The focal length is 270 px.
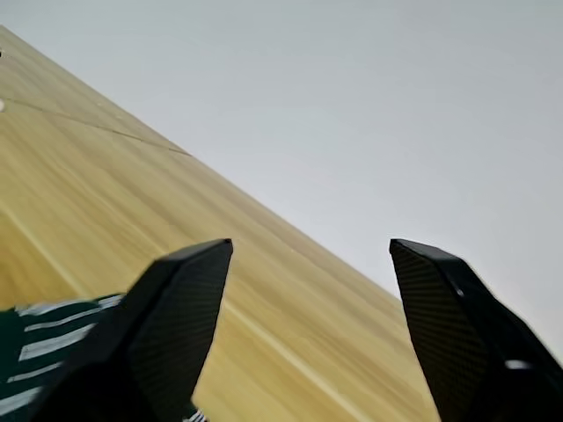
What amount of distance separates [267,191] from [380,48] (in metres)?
0.360

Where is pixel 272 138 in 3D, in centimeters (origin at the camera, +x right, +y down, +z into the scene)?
(-2.9, -19.9, 60.9)

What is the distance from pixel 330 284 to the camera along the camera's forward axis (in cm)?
49.9

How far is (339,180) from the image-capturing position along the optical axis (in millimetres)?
587

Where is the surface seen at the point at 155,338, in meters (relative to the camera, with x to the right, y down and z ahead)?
(-0.030, 0.026, 0.061)

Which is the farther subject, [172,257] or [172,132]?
[172,132]

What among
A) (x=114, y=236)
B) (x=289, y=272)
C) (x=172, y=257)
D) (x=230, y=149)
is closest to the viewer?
(x=172, y=257)

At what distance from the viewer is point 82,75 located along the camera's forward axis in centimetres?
72.6

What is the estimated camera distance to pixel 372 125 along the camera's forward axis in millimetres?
547

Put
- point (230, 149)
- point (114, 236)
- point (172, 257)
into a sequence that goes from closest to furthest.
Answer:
1. point (172, 257)
2. point (114, 236)
3. point (230, 149)

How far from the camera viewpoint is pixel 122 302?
0.202 ft

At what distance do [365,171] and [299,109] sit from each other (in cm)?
19.5

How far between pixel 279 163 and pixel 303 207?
0.374 feet

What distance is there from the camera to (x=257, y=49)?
57.0 centimetres

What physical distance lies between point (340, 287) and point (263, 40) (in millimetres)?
531

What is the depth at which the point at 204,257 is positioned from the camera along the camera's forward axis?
0.251 feet

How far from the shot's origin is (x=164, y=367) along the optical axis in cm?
6.6

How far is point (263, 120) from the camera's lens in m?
0.606

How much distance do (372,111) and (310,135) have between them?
5.27 inches

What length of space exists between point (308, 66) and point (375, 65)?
13.1 centimetres

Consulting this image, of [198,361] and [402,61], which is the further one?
[402,61]

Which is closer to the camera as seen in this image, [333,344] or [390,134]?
[333,344]

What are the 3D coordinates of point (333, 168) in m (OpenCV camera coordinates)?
(0.107, -0.125, 0.584)
